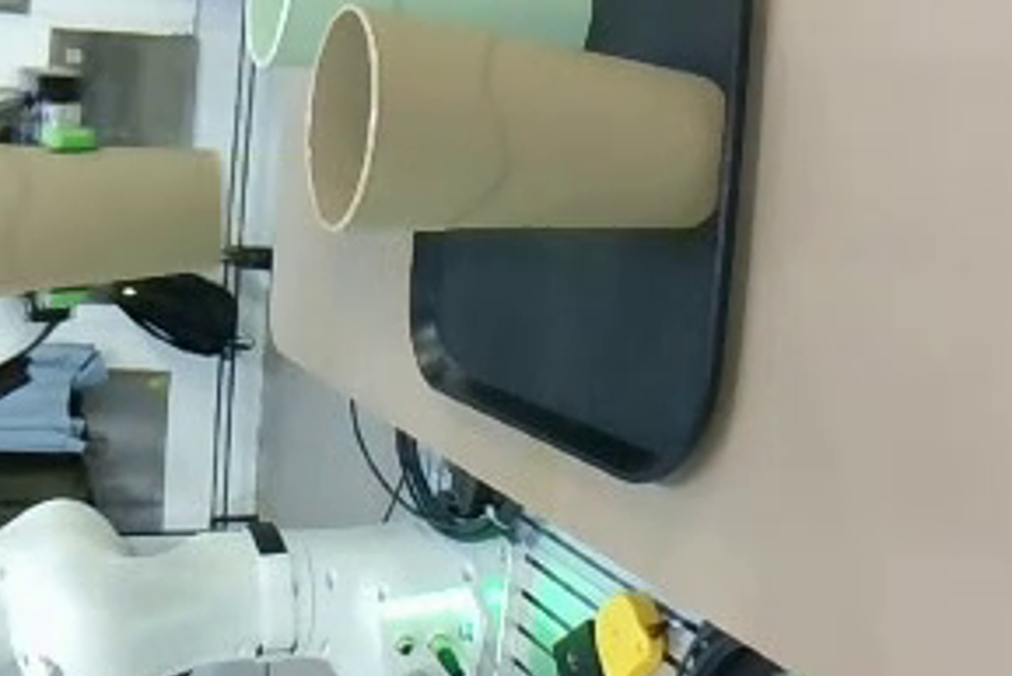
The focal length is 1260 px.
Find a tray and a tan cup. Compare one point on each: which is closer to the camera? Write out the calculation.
Tray: pixel (579, 338), depth ≈ 61.8 cm
Tan cup: pixel (446, 127), depth ≈ 44.0 cm
Comparison: 44.0 < 61.8
Closer: tan cup
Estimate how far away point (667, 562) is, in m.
0.54
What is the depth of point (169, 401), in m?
4.31
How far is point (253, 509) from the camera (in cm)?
443.5
